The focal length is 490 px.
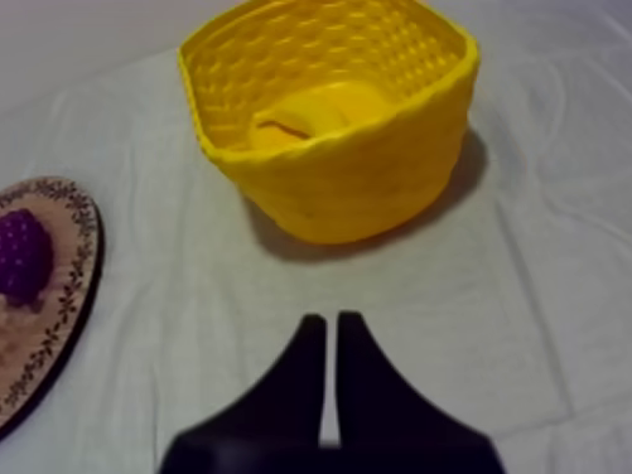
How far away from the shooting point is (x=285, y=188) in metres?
0.263

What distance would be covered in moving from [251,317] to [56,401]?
0.157 metres

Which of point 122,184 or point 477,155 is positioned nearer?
point 477,155

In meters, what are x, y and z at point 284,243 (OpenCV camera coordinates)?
(-0.022, 0.005, 0.337)

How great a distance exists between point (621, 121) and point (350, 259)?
0.249 m

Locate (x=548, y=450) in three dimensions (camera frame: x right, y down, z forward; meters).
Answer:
(0.115, 0.108, 0.210)

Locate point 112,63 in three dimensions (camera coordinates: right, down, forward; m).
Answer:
(-0.280, -0.235, 0.600)

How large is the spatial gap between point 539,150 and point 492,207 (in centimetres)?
6.9

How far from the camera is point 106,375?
0.302 meters

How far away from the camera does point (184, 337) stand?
308mm

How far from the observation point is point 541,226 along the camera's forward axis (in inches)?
11.56

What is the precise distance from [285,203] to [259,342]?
86mm

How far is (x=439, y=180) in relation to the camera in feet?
0.987

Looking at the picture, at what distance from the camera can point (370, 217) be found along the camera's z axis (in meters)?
0.294

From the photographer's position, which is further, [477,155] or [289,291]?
[477,155]

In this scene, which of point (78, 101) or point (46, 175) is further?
point (78, 101)

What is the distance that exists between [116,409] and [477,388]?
22.0cm

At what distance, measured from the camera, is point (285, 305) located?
0.305 meters

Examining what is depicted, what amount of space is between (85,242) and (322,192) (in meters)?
0.224

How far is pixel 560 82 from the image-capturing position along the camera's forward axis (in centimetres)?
37.7

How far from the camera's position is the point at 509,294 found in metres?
0.271

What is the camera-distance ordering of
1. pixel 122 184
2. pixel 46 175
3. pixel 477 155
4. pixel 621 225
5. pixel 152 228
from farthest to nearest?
pixel 46 175, pixel 122 184, pixel 152 228, pixel 477 155, pixel 621 225

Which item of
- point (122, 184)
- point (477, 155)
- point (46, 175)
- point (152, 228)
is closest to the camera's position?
point (477, 155)
